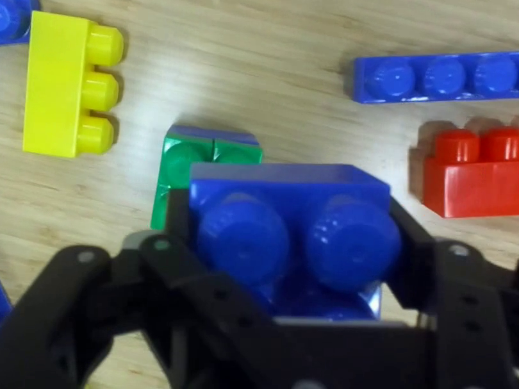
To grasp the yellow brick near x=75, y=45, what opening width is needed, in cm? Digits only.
6.2
